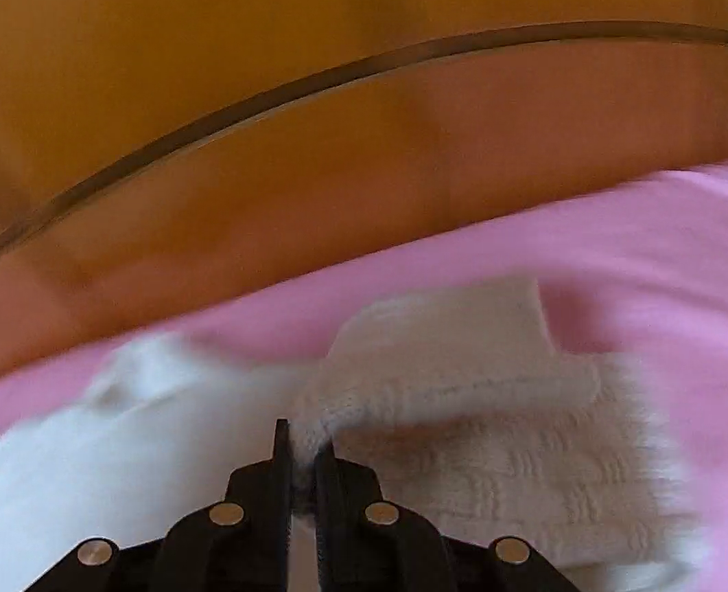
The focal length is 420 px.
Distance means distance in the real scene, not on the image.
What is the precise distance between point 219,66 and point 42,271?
11.10 inches

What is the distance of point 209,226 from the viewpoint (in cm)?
35.5

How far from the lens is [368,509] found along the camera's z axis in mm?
75

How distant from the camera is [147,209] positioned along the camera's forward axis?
32.9 cm

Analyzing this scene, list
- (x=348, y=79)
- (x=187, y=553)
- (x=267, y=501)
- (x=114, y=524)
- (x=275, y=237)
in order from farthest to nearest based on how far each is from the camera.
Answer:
1. (x=275, y=237)
2. (x=348, y=79)
3. (x=114, y=524)
4. (x=267, y=501)
5. (x=187, y=553)

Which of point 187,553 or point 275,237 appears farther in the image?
point 275,237

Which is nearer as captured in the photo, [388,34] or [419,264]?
[388,34]

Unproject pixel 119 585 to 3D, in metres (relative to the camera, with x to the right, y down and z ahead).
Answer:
(-0.040, 0.049, 0.050)

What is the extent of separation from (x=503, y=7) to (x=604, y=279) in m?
0.22

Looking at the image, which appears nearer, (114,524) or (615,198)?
(114,524)

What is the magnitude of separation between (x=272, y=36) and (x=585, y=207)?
1.020 ft

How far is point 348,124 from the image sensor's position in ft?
1.03

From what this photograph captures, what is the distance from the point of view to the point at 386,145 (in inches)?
12.97

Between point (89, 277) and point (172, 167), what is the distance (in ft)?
0.53

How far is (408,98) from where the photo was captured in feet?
1.00

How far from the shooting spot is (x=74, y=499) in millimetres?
225

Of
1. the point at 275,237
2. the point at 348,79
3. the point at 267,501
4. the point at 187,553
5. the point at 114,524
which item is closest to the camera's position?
the point at 187,553

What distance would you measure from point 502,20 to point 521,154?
0.406ft

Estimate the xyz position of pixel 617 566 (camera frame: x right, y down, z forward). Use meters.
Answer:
(0.114, 0.108, 0.129)

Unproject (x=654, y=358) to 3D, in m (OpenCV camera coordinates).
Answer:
(0.199, 0.037, 0.235)

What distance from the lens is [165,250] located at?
0.36 m

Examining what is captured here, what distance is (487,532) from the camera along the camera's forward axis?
0.509 ft

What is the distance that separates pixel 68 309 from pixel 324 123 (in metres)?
0.34
